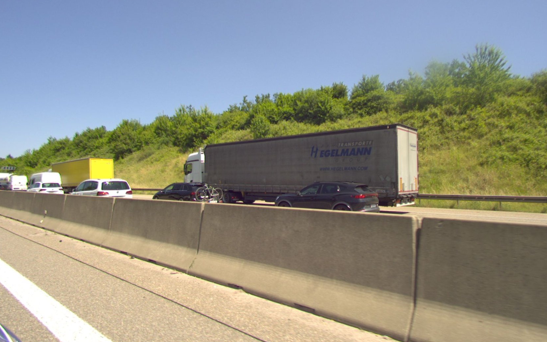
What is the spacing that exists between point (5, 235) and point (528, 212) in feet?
65.6

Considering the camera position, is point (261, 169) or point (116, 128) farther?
point (116, 128)

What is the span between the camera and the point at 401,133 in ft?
45.3

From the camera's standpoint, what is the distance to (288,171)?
17.9 metres

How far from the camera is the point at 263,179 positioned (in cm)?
1906

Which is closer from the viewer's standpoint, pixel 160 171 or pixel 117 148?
pixel 160 171

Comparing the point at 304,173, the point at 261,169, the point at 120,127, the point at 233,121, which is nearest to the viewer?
the point at 304,173

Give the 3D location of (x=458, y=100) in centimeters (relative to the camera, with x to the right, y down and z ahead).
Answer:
(1786, -660, 3201)

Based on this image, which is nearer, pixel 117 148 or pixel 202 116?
pixel 202 116

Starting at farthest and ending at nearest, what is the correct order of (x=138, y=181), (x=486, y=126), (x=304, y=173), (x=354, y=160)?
(x=138, y=181)
(x=486, y=126)
(x=304, y=173)
(x=354, y=160)

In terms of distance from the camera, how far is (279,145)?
1834cm

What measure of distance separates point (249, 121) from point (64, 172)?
1046 inches

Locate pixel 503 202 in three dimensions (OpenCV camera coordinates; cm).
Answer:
(1199, 161, 1716)

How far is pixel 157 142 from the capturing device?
69232 mm

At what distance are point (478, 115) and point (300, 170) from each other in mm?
19248

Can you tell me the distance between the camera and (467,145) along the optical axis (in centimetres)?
2616

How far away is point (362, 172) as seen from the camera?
591 inches

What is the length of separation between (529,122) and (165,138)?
57341 millimetres

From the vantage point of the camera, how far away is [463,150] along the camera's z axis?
2569cm

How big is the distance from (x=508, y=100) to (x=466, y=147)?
23.5 feet

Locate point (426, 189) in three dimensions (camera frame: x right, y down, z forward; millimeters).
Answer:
(6956, 830, 15016)

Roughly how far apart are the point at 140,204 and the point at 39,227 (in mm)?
6469

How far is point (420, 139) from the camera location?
14557 millimetres
